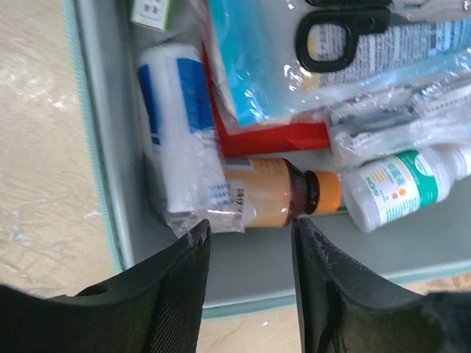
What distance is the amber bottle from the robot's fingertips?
4.9 cm

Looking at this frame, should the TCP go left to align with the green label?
no

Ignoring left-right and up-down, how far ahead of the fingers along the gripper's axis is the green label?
5.9 cm

